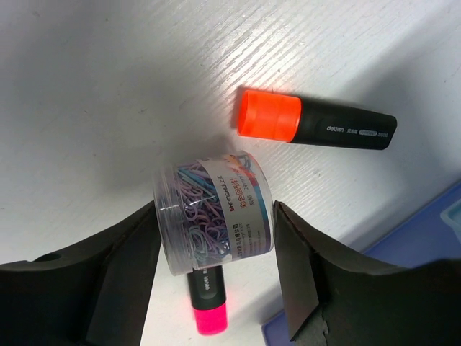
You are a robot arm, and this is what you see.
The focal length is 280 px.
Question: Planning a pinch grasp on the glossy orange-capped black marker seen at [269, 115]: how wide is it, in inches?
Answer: 1.0 inches

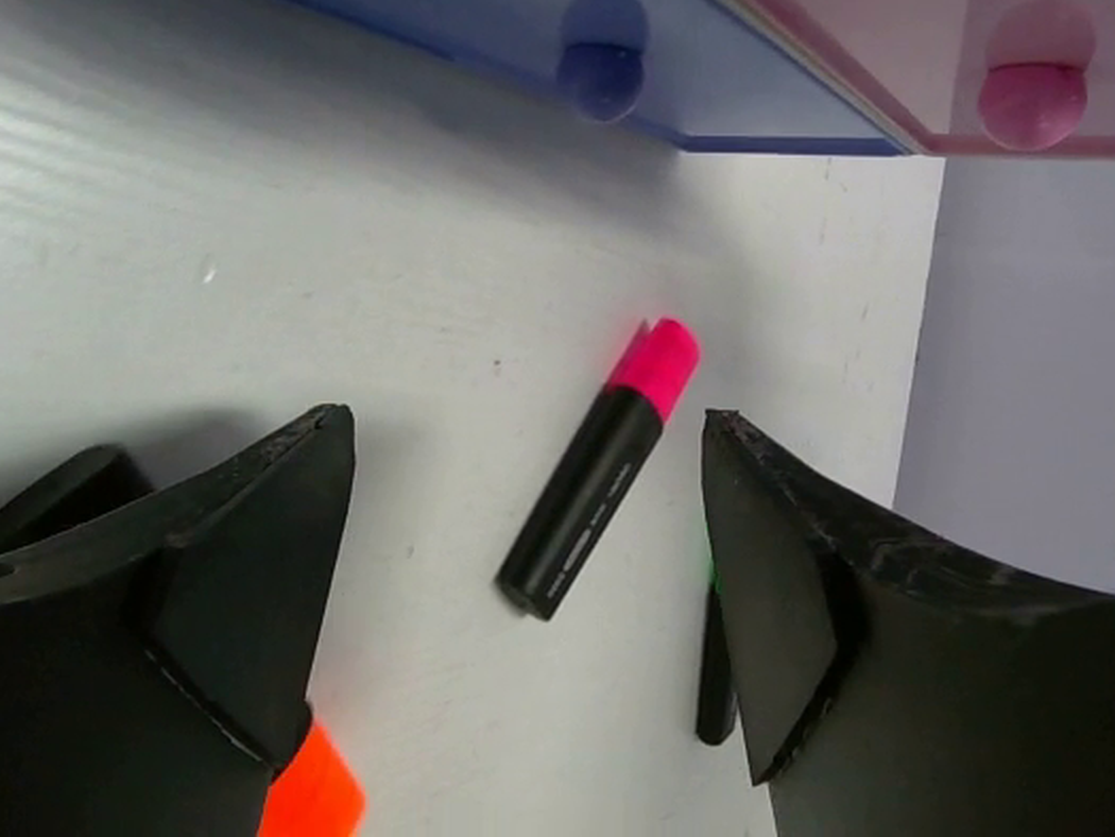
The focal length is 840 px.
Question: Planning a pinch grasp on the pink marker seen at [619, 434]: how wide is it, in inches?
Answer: 0.9 inches

